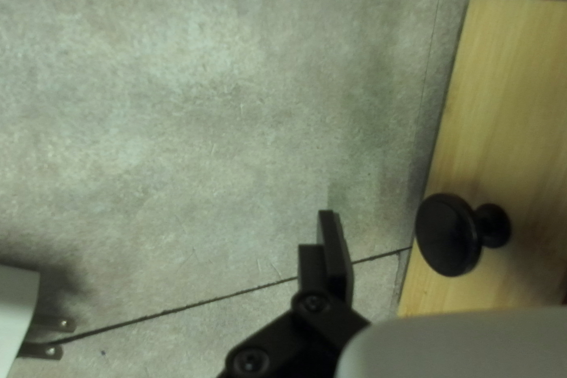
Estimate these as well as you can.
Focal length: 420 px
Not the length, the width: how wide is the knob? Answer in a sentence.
It's about 34 mm across.

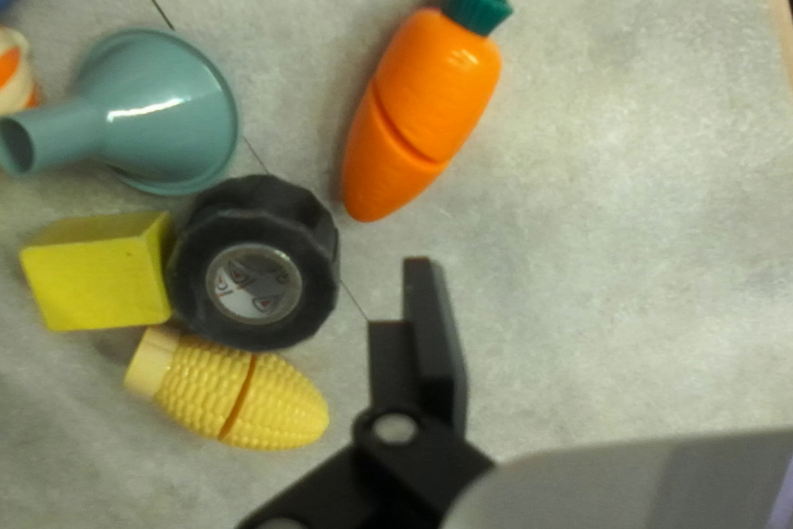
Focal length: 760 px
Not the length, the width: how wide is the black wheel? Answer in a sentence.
It's about 53 mm across.

